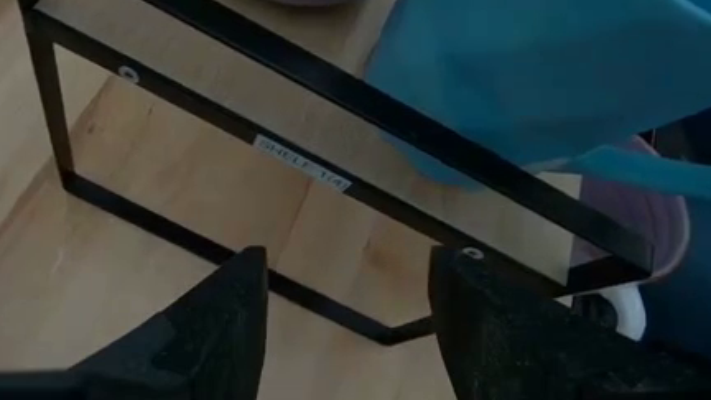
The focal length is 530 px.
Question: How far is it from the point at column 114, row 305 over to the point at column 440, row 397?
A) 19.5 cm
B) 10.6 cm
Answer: A)

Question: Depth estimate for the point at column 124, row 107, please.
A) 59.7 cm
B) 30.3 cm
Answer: B)

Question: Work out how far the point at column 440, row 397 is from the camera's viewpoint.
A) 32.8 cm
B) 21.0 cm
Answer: A)

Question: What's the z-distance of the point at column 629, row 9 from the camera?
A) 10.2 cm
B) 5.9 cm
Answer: A)

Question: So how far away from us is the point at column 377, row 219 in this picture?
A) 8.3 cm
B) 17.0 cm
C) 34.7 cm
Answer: C)

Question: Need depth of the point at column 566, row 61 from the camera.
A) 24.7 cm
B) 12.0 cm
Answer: B)

